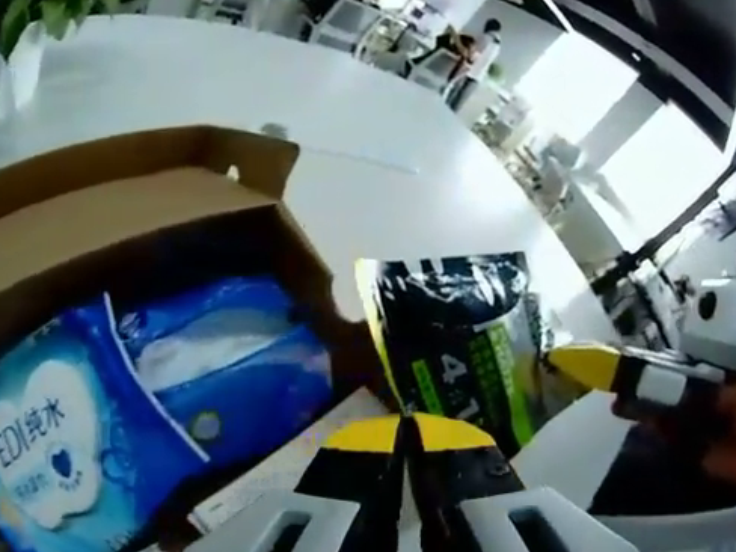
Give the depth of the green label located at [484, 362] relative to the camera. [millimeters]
155mm.
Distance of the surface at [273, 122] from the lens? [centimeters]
40.7cm.
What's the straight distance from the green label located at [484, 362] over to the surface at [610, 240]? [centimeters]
214.5cm.
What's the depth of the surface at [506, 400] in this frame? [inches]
6.1in.
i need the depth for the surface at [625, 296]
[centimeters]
156.3cm.
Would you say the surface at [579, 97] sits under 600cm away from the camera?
Yes.
